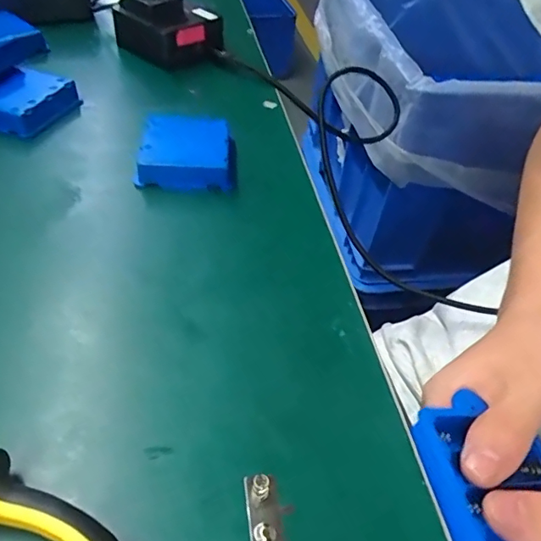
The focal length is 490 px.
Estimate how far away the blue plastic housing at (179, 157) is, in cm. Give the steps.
Opposite edges: (136, 155), (235, 155)
True size: about 6.8 cm
Size in the image = 235 - 136 = 99 px
Depth = focal length * true size / size in the image = 490 * 6.8 / 99 = 33.7 cm
